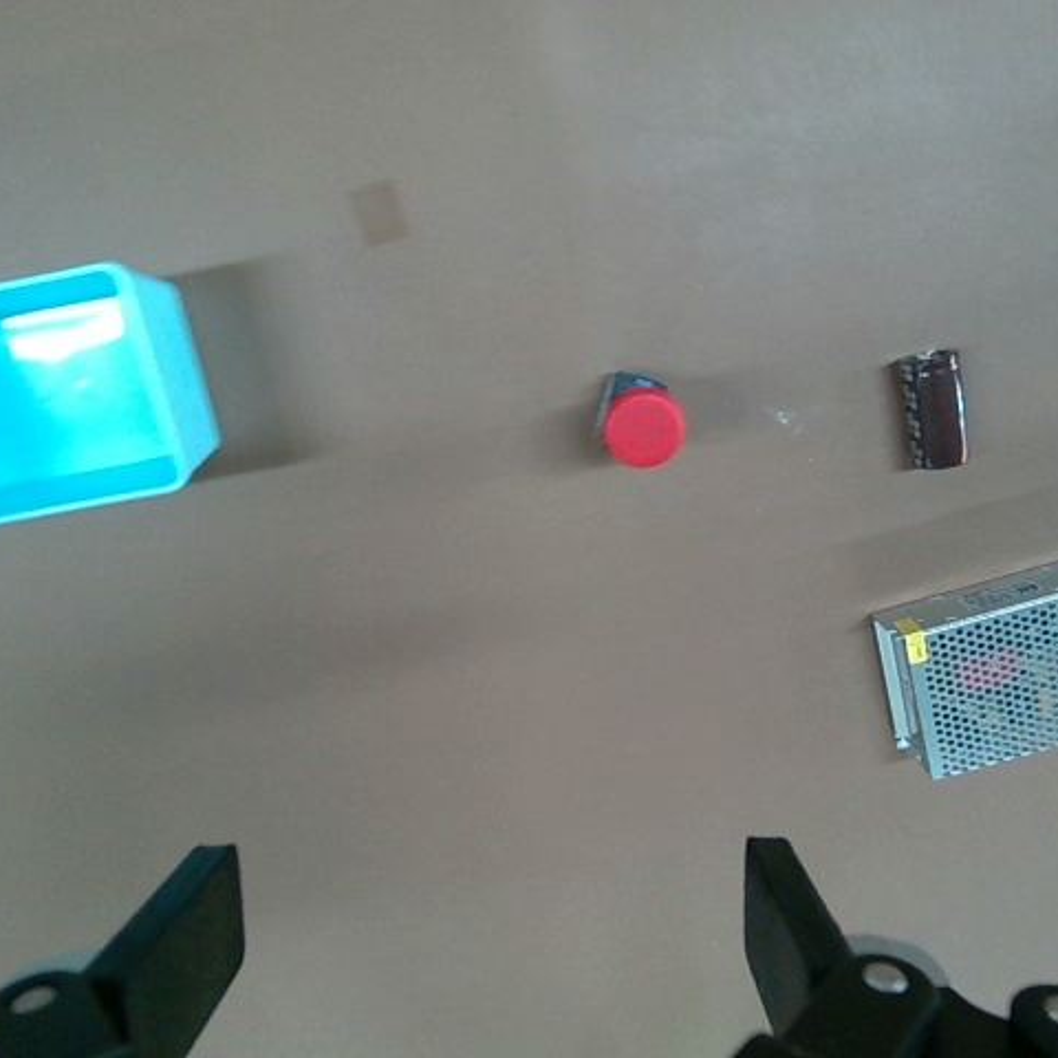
Set the gripper width for the red button at 644,424: how wide is it, in m? -> About 0.039 m, judging by the image.
How do the red button at 644,424 and the bright cyan plastic bin at 42,395 compare, which is closer to the camera? -> The red button is closer to the camera.
